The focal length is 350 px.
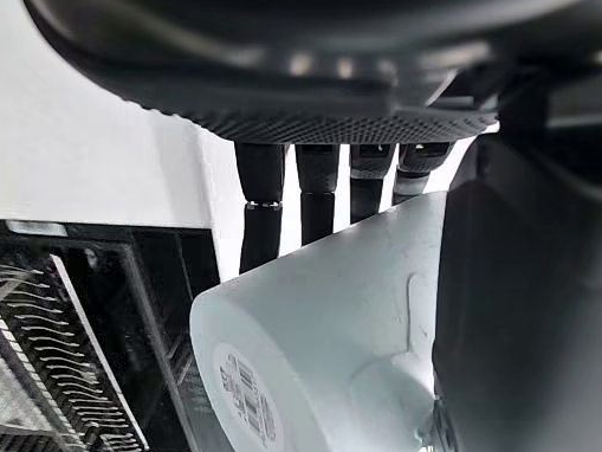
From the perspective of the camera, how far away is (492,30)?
0.137ft

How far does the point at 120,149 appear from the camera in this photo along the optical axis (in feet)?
1.221

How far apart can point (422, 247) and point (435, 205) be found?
2.8 centimetres

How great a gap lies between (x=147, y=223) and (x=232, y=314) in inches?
14.71

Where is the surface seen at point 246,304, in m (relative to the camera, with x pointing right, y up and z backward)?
(-0.011, -0.017, -0.076)

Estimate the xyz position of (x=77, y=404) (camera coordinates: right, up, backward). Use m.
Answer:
(-0.386, -0.310, -0.632)

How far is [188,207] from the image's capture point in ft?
1.306

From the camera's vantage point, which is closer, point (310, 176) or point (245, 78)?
point (245, 78)

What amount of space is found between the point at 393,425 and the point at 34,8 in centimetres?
9.1

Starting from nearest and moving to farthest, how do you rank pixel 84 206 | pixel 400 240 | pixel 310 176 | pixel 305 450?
pixel 305 450 → pixel 400 240 → pixel 310 176 → pixel 84 206

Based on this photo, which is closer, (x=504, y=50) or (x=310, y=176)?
(x=504, y=50)

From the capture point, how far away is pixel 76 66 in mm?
59

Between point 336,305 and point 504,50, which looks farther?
point 336,305

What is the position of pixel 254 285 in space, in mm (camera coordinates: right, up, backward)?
(-10, -14, -81)

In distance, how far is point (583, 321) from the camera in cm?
3.9

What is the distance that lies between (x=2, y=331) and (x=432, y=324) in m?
0.654

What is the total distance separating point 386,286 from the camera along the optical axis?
3.22 inches

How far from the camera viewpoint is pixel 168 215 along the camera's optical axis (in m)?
0.407

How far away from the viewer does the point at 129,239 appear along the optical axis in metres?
0.438

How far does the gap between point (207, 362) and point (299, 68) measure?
8.2 cm

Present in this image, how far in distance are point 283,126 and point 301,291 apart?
0.118ft

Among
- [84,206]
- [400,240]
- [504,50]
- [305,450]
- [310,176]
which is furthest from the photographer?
[84,206]

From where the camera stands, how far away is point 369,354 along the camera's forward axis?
0.070m
